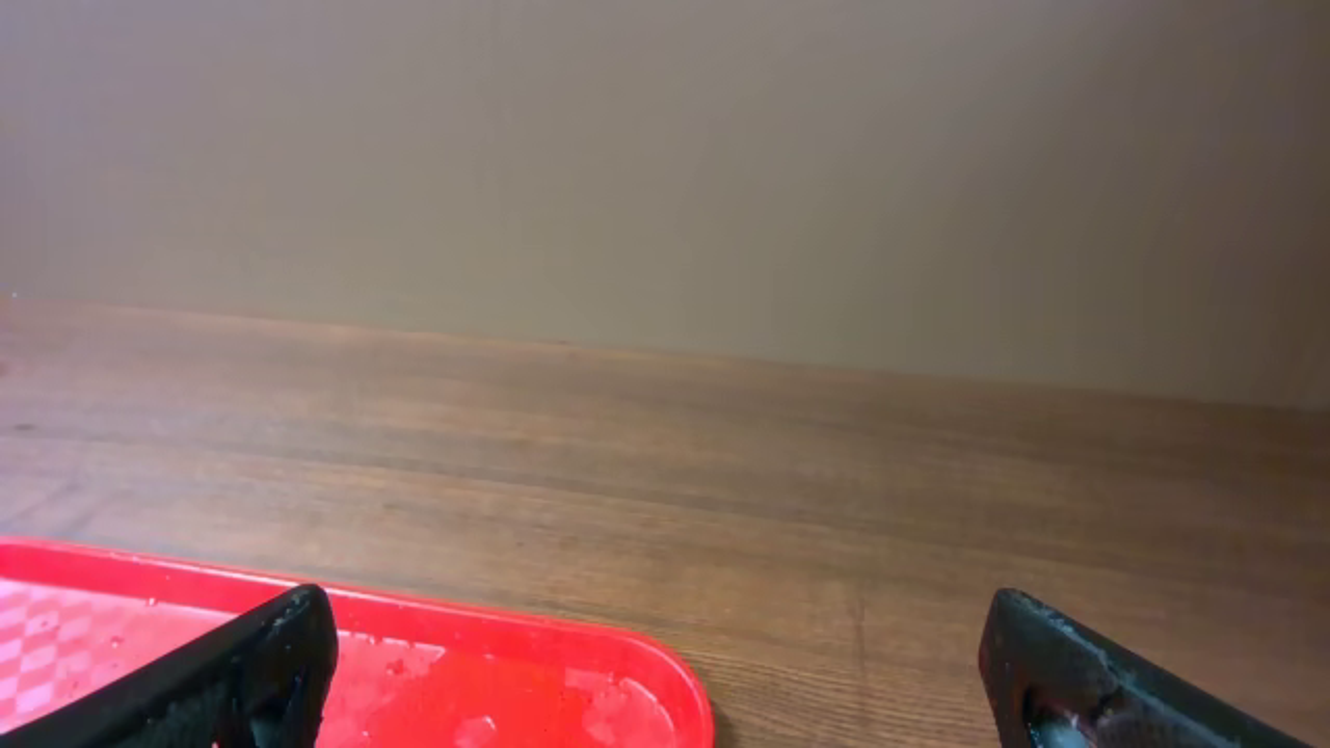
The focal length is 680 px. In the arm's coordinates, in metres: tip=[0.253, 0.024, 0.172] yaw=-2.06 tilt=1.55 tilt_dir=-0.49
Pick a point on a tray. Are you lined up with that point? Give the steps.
Tray: pixel (464, 676)
Where the gripper would land if lowered vertically: below the picture
Offset right in the picture ≈ -0.079 m
Offset up in the picture ≈ 0.139 m
Picture right, in the arm's axes = (cos(yaw), sin(yaw)) = (cos(-2.06), sin(-2.06)) = (-0.470, -0.883)
Picture up, in the arm's axes = (-sin(yaw), cos(yaw)) = (0.883, -0.470)
Move = offset right * picture right + offset up * picture up = -0.079 * (-0.470, -0.883) + 0.139 * (0.883, -0.470) = (0.160, 0.004) m
New position = tip + move = (0.253, 0.024) + (0.160, 0.004) = (0.413, 0.028) m
Length of the move = sqrt(0.160^2 + 0.004^2) = 0.160 m
Lined up (within 0.02 m)? 0.160 >= 0.02, so no
